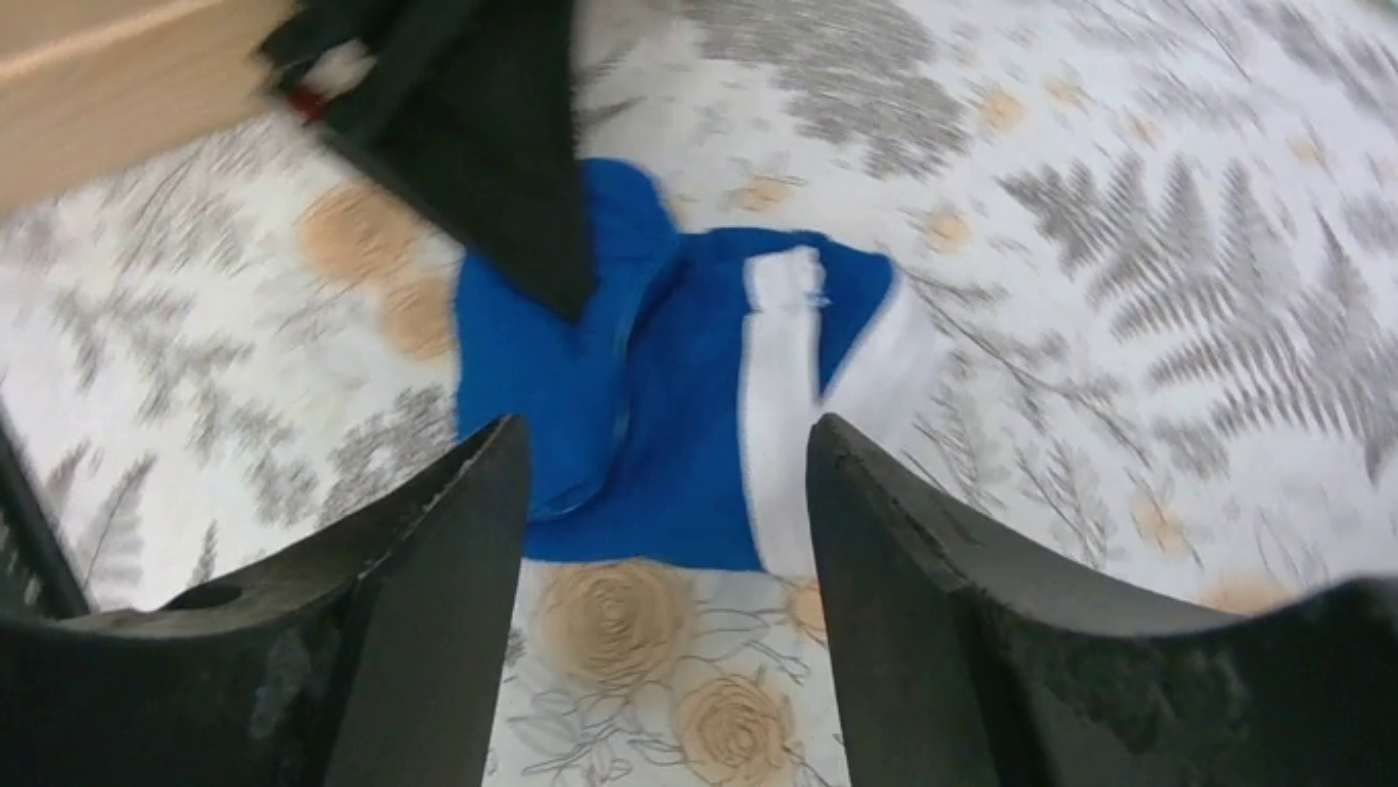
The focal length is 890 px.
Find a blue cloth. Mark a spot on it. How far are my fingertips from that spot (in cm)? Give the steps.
Where the fingertips would meet: at (663, 435), depth ≈ 14.9 cm
Blue cloth: at (747, 330), depth ≈ 24.3 cm
Ahead = object depth - fingertip depth = 24.3 - 14.9 = 9.4 cm
Right of the fingertips ≈ 2.2 cm
Down from the fingertips ≈ -1.7 cm
Total distance = sqrt(ahead^2 + right^2 + down^2) = sqrt(9.4^2 + 2.2^2 + (-1.7)^2) = 9.8 cm
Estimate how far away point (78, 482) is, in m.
0.24
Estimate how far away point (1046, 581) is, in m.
0.08
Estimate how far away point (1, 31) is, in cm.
31.3
